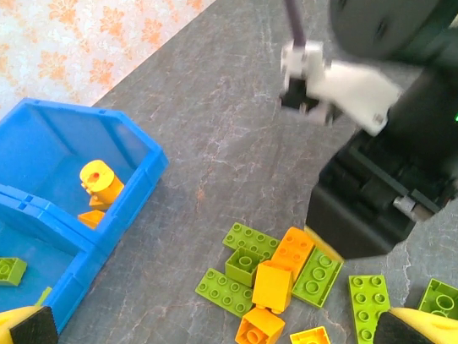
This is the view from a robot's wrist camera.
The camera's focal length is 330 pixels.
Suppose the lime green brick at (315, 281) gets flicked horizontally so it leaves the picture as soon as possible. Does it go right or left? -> right
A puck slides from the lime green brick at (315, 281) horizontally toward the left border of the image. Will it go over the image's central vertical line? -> yes
